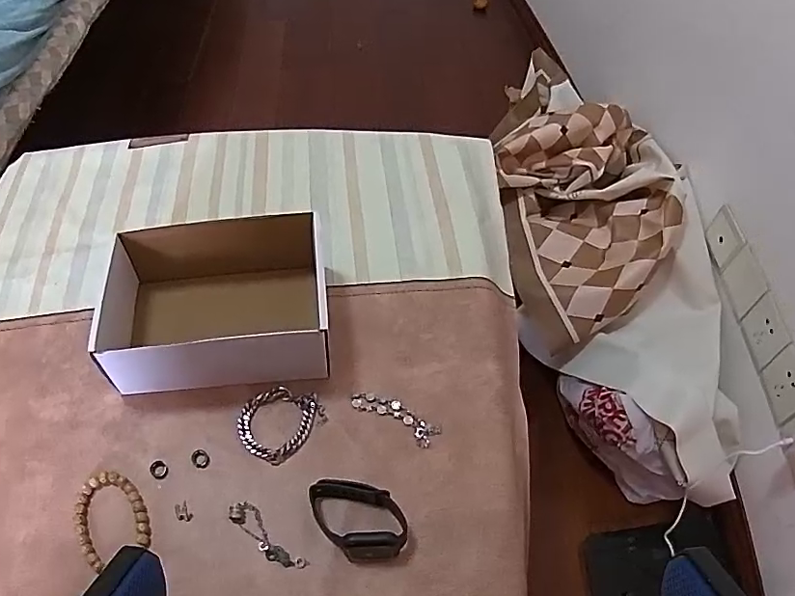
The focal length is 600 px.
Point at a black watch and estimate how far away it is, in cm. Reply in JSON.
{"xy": [361, 546], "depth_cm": 39.7}
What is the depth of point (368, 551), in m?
0.403
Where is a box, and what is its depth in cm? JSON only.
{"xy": [216, 303], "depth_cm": 50.6}
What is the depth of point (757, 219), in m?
0.762
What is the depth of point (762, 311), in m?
0.772
